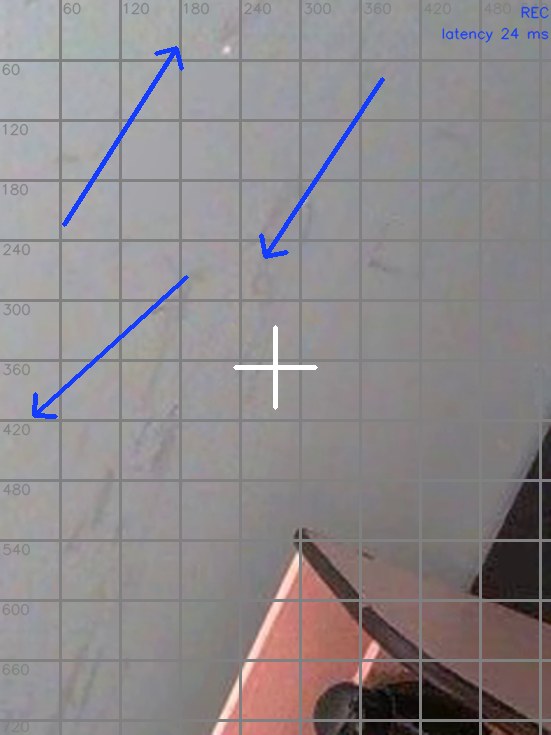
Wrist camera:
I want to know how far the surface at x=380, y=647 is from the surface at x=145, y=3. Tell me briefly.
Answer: Roughly 26.3 centimeters in a straight line.
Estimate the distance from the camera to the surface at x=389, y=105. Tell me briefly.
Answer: That's 40.5 centimeters.
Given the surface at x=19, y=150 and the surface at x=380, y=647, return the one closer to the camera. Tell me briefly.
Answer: Pretty sure it's the surface at x=380, y=647.
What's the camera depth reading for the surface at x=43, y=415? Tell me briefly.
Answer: I'd say 38.8 centimeters.
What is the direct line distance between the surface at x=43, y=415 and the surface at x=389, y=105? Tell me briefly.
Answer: About 19.4 centimeters apart.
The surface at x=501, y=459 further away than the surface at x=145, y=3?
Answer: yes
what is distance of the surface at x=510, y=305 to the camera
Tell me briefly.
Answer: About 43.0 centimeters from the camera.
